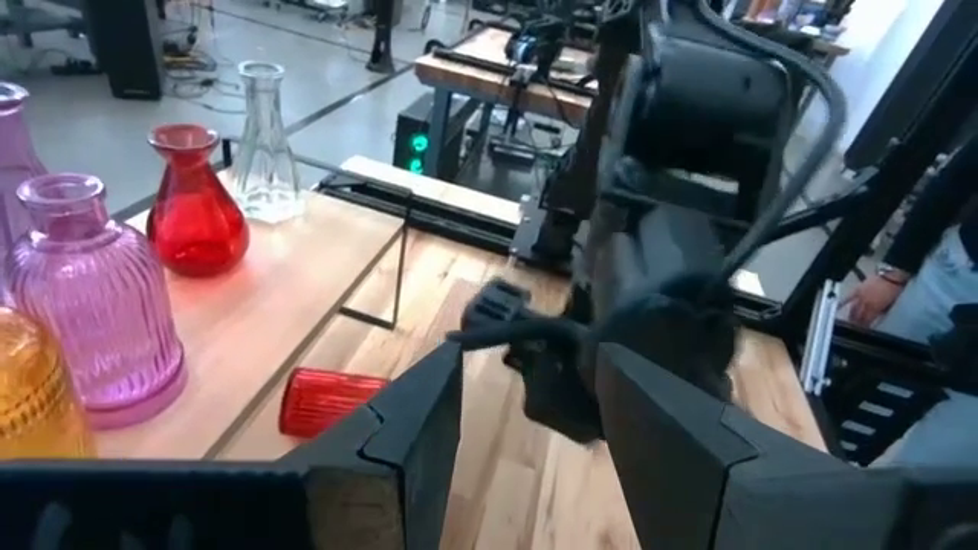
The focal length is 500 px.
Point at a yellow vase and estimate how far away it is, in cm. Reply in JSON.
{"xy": [46, 433], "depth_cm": 18.9}
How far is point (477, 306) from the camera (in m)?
0.339
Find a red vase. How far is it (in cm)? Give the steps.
Pixel: (194, 226)
Opposite edges: (197, 126), (197, 275)
Apparent span = 275 − 126 = 149 px
Actual span ≈ 10.8 cm
Depth = focal length × actual span / apparent span = 500 × 10.8 / 149 = 36.2 cm
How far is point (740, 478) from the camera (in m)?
0.057
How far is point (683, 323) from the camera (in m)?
0.191
